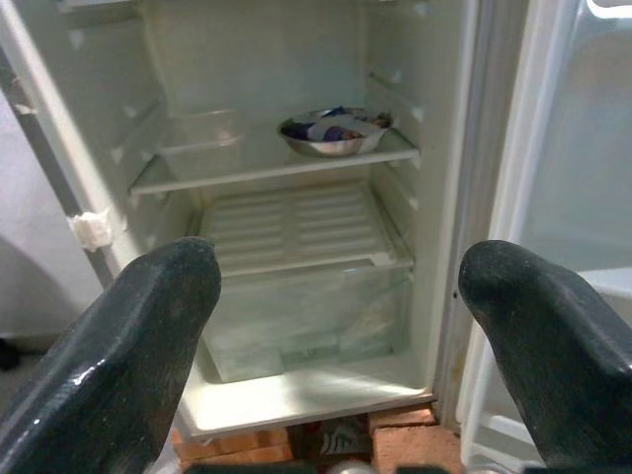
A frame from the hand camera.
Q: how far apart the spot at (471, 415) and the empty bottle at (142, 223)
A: Empty bottle not found.
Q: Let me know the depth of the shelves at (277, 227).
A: 696 millimetres.
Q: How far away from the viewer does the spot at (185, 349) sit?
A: 83 millimetres.
